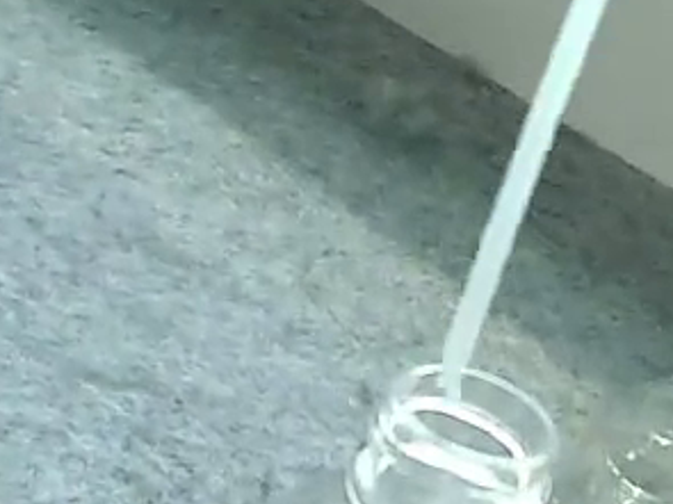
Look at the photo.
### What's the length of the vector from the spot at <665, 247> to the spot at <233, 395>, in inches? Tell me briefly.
Just about 8.6 inches.

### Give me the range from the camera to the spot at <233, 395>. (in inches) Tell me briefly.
That's 11.3 inches.

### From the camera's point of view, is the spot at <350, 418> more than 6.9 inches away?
yes

